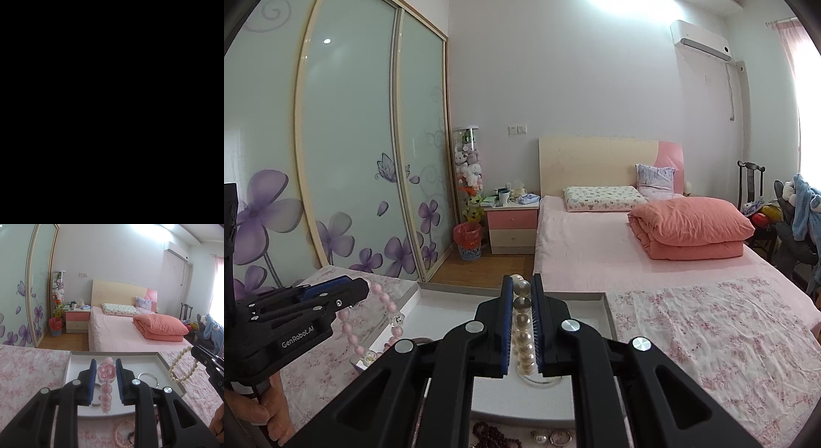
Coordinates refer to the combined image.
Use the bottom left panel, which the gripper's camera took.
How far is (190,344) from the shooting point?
1.254 metres

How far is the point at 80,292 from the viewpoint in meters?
1.953

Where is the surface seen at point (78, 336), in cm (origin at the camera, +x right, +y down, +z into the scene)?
(-59.9, 1.7, 186.4)

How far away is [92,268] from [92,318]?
107.0 centimetres

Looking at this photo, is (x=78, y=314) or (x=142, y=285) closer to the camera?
(x=78, y=314)

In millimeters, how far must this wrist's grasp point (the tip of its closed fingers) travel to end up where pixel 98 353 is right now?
218

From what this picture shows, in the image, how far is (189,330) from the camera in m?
1.878

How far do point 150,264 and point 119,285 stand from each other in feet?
3.232

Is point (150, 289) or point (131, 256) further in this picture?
point (150, 289)

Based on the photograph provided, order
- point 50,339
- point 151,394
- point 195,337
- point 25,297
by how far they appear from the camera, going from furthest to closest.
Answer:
point 195,337 > point 50,339 > point 25,297 > point 151,394

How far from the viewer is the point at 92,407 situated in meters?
0.201

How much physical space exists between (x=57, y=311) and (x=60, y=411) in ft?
6.862

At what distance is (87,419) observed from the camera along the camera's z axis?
166 mm

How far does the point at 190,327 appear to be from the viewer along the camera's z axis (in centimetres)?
186.2

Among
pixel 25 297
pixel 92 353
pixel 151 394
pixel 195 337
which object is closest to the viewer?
pixel 151 394

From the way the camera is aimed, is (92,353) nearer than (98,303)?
Yes

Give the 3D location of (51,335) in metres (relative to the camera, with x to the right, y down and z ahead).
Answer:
(-1.133, -0.019, 1.769)

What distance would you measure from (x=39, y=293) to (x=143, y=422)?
6.292 ft

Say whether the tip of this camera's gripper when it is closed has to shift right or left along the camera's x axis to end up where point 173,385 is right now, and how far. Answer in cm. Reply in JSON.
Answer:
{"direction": "right", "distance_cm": 21.3}

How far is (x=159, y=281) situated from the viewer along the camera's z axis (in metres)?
2.168

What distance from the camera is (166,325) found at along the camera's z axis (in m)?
1.193

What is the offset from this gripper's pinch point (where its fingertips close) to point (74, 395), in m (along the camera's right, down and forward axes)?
(-0.018, 0.006, -0.068)

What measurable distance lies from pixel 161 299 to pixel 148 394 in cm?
282.1

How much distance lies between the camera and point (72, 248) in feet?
4.731

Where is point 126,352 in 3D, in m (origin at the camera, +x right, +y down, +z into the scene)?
(0.052, 0.058, 0.367)

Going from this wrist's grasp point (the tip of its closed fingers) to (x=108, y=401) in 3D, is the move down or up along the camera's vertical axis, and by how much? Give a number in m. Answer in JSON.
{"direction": "down", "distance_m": 0.035}

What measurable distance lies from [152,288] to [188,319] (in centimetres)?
122.8
